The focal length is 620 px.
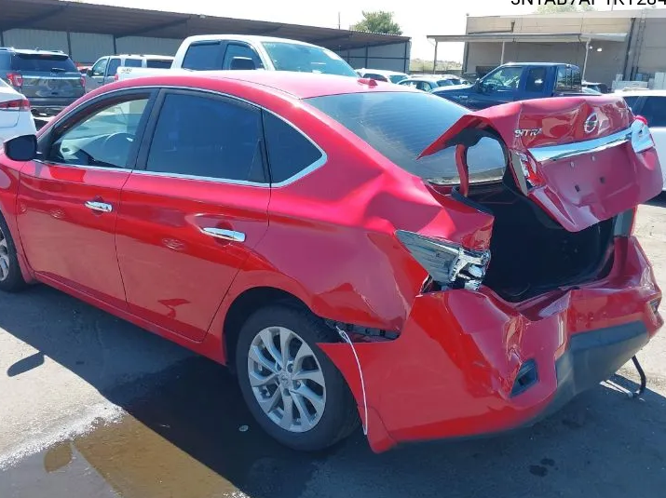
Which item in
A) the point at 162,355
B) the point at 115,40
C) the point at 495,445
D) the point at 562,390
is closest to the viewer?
the point at 562,390

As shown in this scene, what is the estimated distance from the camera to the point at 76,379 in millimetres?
3693

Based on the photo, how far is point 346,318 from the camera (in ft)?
8.51

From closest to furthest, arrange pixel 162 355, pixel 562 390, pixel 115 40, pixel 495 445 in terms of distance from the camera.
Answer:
pixel 562 390
pixel 495 445
pixel 162 355
pixel 115 40

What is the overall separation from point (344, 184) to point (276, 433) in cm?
129

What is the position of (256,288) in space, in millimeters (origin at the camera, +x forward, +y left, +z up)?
(2984, 367, -188)

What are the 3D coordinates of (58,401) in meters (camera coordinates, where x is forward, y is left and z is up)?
(3.45, 1.54, -0.86)

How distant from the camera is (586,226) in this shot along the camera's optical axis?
2.59 m

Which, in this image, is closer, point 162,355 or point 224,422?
point 224,422

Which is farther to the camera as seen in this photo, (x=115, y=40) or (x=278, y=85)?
(x=115, y=40)

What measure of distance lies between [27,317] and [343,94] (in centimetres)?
288

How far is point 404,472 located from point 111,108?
112 inches

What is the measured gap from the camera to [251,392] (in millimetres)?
3161

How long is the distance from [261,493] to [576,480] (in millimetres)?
1452

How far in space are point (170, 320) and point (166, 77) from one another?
1401 mm

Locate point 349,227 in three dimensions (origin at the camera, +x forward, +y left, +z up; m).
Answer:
(2.59, -0.07, 0.09)

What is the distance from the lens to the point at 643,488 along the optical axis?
2828mm

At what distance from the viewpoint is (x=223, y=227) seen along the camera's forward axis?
9.91 ft

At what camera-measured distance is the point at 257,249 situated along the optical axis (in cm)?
287

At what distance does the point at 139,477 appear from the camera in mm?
2853

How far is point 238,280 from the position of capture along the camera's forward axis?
298 centimetres

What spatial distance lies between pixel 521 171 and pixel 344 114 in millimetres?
969

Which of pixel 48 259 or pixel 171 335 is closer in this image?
pixel 171 335
